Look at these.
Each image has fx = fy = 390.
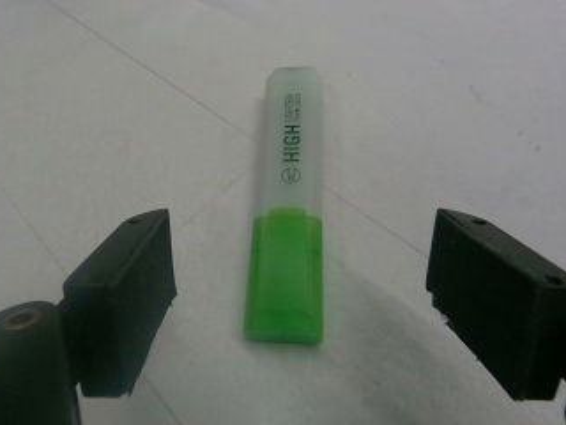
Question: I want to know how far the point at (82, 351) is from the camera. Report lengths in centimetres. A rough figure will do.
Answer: 6 centimetres

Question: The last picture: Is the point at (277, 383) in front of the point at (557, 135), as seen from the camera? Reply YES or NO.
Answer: YES

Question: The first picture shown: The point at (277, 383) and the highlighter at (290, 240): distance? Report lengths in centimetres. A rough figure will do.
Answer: 4 centimetres

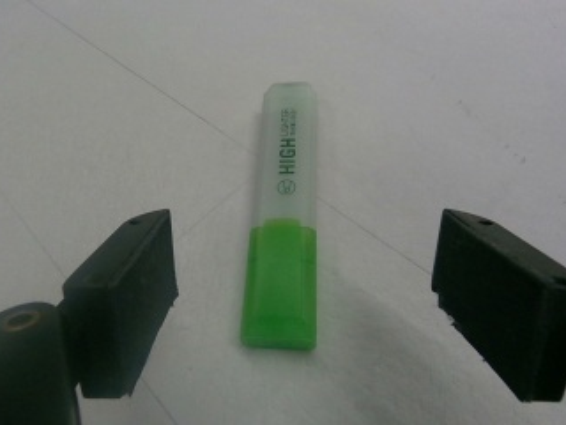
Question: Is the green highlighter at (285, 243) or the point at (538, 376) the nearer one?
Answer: The point at (538, 376)

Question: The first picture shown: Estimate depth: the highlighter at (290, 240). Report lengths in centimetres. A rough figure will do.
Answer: 12 centimetres

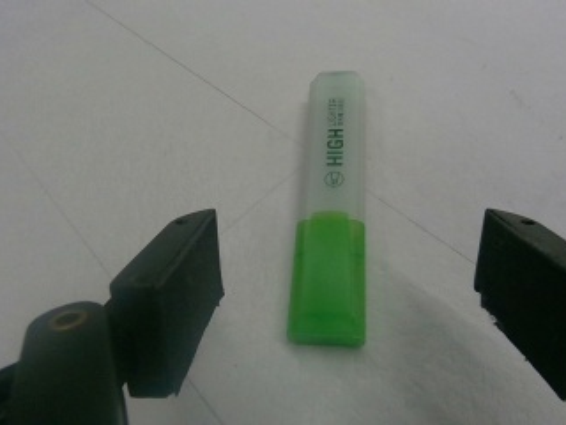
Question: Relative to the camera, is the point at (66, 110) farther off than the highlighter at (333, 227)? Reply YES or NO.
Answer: YES

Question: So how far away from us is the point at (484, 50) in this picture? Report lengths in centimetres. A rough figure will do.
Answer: 19 centimetres

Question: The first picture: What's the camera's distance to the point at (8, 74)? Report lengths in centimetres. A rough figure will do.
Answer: 21 centimetres

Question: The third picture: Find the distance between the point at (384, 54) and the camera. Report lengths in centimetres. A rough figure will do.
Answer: 20 centimetres

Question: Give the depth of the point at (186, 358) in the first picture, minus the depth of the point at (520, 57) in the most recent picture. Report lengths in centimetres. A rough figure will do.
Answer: -6 centimetres

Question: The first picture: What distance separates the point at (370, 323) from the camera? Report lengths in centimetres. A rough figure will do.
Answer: 12 centimetres

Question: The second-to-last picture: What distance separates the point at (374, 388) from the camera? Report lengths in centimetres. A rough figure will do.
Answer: 12 centimetres

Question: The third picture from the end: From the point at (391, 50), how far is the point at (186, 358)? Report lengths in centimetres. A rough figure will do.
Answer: 17 centimetres

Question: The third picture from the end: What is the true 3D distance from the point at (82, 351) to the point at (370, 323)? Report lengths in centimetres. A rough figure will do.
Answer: 9 centimetres

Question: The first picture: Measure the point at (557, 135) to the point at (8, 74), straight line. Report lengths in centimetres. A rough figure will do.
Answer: 28 centimetres

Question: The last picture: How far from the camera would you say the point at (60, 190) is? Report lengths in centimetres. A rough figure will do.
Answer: 18 centimetres

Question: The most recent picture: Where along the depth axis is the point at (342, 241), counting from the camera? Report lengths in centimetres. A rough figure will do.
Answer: 12 centimetres

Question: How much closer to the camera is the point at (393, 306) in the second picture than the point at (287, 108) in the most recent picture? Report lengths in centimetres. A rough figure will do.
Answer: 5 centimetres

